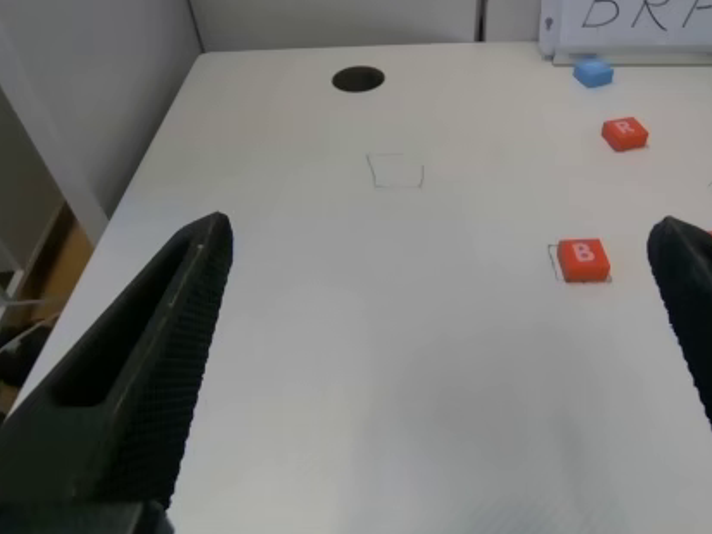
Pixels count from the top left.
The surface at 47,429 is 24.0 cm above the table.
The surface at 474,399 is 0.0 cm above the table.
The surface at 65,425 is 23.9 cm above the table.
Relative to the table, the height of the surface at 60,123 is 6.9 cm.
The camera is 30.5 cm above the table.
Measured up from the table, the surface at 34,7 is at 14.9 cm.
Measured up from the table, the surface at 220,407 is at 0.0 cm.
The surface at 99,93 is 5.9 cm above the table.
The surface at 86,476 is 24.0 cm above the table.
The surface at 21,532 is 24.2 cm above the table.
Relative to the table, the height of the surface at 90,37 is 10.1 cm.
